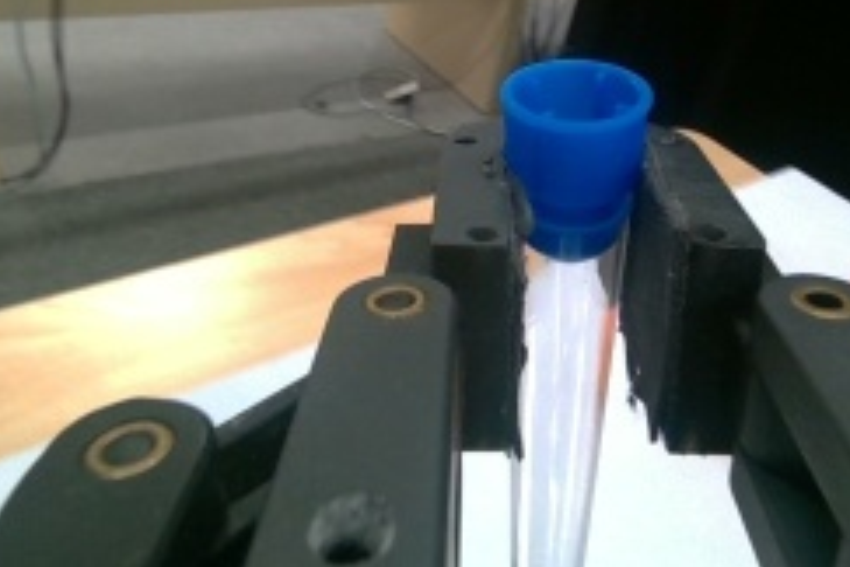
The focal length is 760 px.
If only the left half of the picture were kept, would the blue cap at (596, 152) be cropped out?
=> Yes.
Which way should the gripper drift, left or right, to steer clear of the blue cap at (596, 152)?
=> Left.
